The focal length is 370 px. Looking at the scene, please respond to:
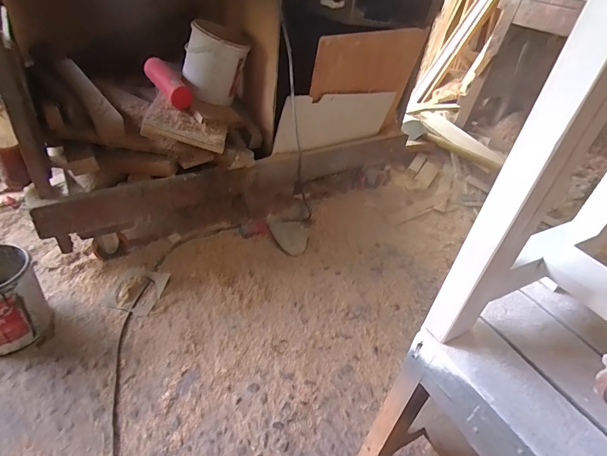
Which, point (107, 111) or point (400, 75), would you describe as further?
point (400, 75)

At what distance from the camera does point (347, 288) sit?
115.1 cm

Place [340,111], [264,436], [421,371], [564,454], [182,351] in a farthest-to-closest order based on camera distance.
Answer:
1. [340,111]
2. [182,351]
3. [264,436]
4. [421,371]
5. [564,454]

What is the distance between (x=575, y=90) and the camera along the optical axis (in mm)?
285

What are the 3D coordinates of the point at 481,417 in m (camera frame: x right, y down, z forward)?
(0.207, 0.221, 0.431)

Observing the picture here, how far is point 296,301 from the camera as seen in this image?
3.544 feet

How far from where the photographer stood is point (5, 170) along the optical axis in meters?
0.895

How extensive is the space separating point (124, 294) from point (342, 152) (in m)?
0.853

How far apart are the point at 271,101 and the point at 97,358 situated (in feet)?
2.796

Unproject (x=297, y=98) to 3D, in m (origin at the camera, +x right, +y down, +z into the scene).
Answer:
(-0.017, -0.379, 1.078)

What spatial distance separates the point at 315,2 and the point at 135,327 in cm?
103.8

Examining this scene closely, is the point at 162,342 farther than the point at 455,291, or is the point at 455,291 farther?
the point at 162,342

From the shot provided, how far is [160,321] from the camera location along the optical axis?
0.978 meters

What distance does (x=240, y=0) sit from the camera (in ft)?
3.703

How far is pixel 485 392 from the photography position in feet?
1.401

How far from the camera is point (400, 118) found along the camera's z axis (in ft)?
4.801

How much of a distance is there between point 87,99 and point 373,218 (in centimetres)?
102.6

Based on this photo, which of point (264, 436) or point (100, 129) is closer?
point (264, 436)

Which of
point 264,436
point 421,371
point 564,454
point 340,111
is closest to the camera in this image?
point 564,454

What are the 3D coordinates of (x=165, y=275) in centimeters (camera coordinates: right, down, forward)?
(-41.2, 14.2, 108.7)

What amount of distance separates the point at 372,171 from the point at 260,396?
104.6 cm

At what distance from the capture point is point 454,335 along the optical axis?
1.532 ft

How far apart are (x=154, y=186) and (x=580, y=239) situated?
955 millimetres
